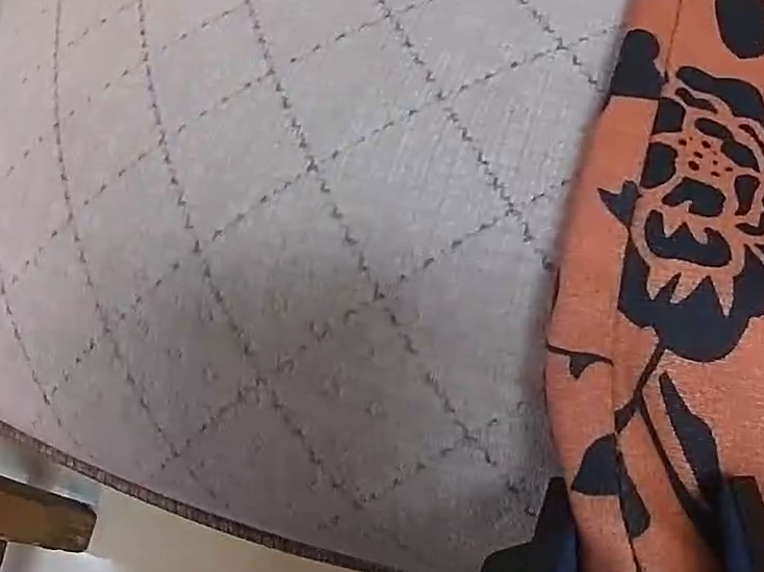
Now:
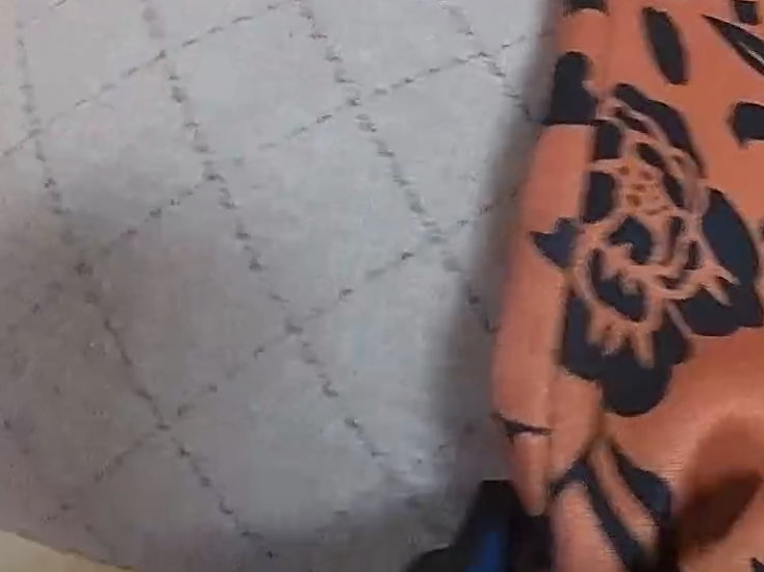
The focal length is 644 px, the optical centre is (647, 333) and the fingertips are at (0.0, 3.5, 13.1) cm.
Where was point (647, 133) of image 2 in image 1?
[710, 109]
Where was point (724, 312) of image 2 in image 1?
out of view
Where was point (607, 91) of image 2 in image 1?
[671, 71]
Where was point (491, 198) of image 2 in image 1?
[568, 173]
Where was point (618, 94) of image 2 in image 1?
[681, 76]
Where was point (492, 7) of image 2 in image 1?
[572, 7]
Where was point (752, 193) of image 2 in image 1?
out of view
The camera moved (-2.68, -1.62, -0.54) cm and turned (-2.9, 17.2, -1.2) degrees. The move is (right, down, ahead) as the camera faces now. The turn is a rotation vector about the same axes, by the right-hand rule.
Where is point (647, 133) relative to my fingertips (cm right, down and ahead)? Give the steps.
Match in image 1: (710, 109)
Lens distortion: small
With the camera's turn undone = (710, 109) rotated by (2.9, -17.2, 1.2) degrees = (519, 67)
Shift in x = 519 - 647 = -128 px
Pixels from centre = 519 - 647 = -128 px
Depth = (focal length · move right - pixels from centre · move ahead) / shift = (644 · (-2.68) - (-128) · (-0.54)) / (-128) = (-1725.92 - 69.12) / (-128) = -1795.04 / (-128) = 14.0 cm
Right of the camera = (x - centre x) · depth / focal length = (647 - 647) · 14.0 / 644 = 0.0 cm
Down from the camera = (y - centre y) · depth / focal length = (133 - 333) · 14.0 / 644 = -4.3 cm
Offset = (right, down, depth) - fingertips = (0.0, -4.3, 14.0) - (0.0, 3.5, 13.1) = (0.0, -7.8, 0.9) cm
Between the fingers? no
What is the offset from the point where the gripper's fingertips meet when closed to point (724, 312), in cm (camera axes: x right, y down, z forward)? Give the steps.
Match in image 1: out of view, so can't triangulate
Estimated depth ≈ 14.4 cm
Right of the camera = (x - centre x) · depth / focal length = (724 - 647) · 14.4 / 644 = 1.7 cm
Down from the camera = (y - centre y) · depth / focal length = (312 - 333) · 14.4 / 644 = -0.5 cm
Offset = (right, down, depth) - fingertips = (1.7, -0.5, 14.4) - (0.0, 3.5, 13.1) = (1.7, -4.0, 1.3) cm
Between the fingers? no
